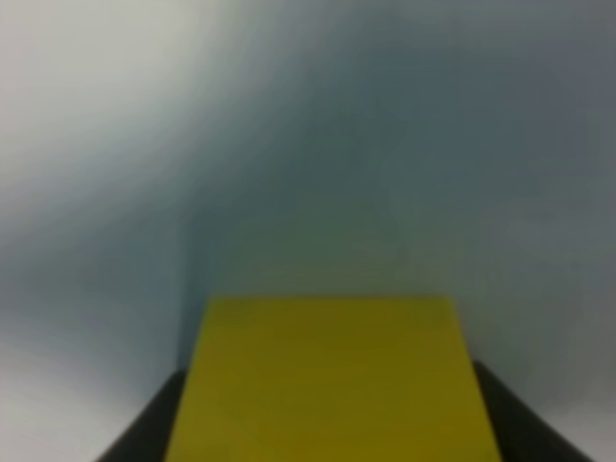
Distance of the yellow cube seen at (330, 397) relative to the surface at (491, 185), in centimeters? Estimated: 4 cm.
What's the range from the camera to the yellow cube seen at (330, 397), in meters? 0.09 m from the camera.
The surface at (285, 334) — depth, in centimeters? Maybe 10 cm.
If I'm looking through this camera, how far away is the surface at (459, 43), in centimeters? Close to 10 cm.
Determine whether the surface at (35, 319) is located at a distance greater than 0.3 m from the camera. No
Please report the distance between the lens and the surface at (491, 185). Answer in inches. Depth: 4 in.
